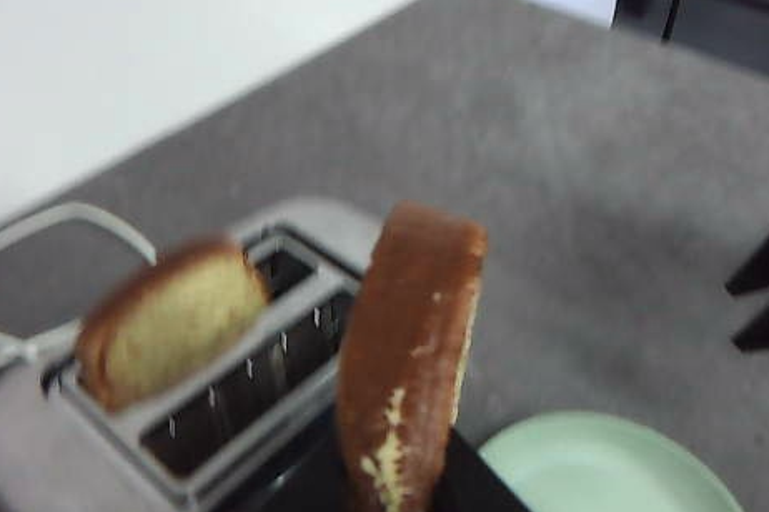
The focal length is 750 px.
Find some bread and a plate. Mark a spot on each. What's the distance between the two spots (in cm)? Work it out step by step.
Bread: at (190, 303), depth ≈ 39.2 cm
Plate: at (608, 484), depth ≈ 54.8 cm
Difference across the image ≈ 29.6 cm
Depth difference = 54.8 - 39.2 = 15.6 cm
Straight-line distance = √(difference across the image² + depth difference²) = √(29.6² + 15.6²) = 33.5 cm
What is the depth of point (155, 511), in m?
0.334
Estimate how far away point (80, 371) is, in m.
0.387
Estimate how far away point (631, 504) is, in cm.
53.8
